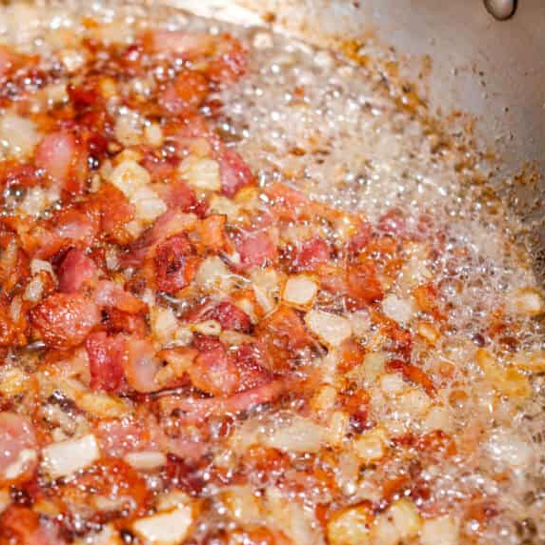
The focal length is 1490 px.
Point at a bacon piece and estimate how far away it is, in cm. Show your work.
Position in the image: (227, 402)
Edge pixels: (163, 412), (293, 388)
Size in pixels = √((293 − 163)² + (412 − 388)²) = 132 px
True size ≈ 3.2 cm
Distance from the camera = focal length × true size ÷ size in pixels = 1490 × 3.2 ÷ 132 = 36.1 cm
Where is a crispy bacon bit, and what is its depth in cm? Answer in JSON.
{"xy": [30, 538], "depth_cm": 33.9}
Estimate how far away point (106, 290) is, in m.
0.372
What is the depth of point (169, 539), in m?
0.340
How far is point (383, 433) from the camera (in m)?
0.357
